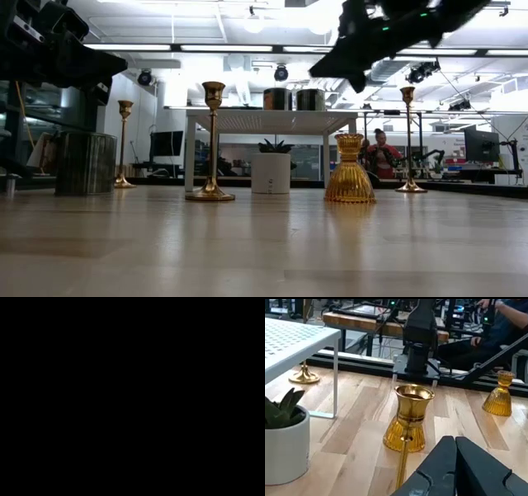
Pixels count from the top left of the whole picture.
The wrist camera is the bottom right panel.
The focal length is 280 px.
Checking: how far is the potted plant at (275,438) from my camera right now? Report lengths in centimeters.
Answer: Looks like 32.6 cm.
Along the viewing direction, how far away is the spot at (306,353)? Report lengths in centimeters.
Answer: About 33.4 cm from the camera.
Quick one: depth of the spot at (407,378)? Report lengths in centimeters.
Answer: Close to 74.4 cm.
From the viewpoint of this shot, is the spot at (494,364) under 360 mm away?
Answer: no
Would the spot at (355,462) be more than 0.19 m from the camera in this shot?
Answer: yes
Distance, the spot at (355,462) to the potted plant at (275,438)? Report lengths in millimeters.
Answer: Approximately 115 mm.
